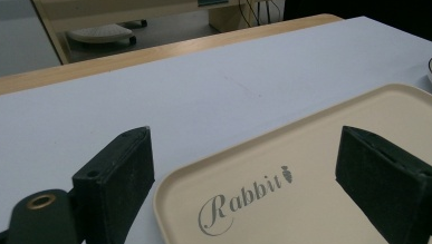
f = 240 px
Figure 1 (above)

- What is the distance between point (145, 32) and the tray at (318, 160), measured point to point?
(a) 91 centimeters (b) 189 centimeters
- (b) 189 centimeters
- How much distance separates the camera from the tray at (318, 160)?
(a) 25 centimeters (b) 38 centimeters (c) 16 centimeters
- (a) 25 centimeters
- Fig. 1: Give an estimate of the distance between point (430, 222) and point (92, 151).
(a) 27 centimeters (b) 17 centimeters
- (a) 27 centimeters
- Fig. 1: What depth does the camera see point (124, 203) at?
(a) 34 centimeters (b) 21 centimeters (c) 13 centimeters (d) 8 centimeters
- (d) 8 centimeters
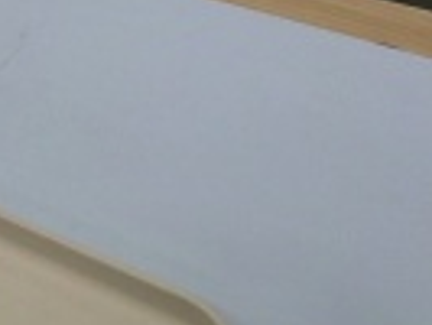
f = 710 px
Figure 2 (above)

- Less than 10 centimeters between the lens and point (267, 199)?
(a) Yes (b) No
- (b) No
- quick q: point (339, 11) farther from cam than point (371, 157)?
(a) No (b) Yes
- (b) Yes
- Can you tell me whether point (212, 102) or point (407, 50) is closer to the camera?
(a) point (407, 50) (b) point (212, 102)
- (b) point (212, 102)
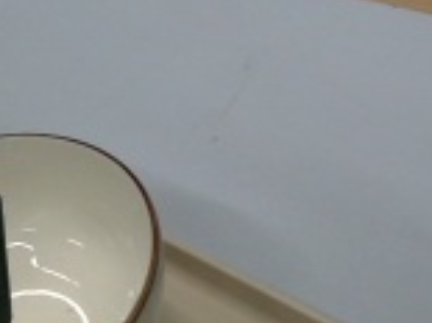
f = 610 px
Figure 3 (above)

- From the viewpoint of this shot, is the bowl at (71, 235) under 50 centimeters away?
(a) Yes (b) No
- (a) Yes
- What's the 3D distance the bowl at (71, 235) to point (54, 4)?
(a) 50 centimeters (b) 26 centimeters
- (b) 26 centimeters
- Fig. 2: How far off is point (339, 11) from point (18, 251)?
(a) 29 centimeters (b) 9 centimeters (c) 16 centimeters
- (a) 29 centimeters
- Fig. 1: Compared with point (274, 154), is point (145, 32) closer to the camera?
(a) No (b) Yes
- (a) No
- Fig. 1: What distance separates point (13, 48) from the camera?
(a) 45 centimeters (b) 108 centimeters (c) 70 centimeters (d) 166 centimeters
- (b) 108 centimeters
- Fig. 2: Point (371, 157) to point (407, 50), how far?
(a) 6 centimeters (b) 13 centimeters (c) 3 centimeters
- (b) 13 centimeters
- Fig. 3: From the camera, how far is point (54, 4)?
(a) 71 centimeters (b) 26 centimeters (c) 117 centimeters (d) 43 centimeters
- (d) 43 centimeters
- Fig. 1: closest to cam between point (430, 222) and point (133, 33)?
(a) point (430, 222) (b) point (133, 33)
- (a) point (430, 222)
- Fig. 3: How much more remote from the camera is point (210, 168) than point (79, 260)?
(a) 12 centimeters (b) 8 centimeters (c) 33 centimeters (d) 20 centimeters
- (b) 8 centimeters
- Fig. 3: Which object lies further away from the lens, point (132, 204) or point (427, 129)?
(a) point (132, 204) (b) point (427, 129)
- (b) point (427, 129)
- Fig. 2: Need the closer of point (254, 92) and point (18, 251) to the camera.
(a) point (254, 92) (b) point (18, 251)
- (b) point (18, 251)
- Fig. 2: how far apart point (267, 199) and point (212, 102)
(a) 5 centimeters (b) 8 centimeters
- (b) 8 centimeters
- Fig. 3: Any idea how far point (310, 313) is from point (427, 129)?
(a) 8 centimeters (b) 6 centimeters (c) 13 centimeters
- (c) 13 centimeters
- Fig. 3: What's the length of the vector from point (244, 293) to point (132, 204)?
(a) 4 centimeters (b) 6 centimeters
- (b) 6 centimeters
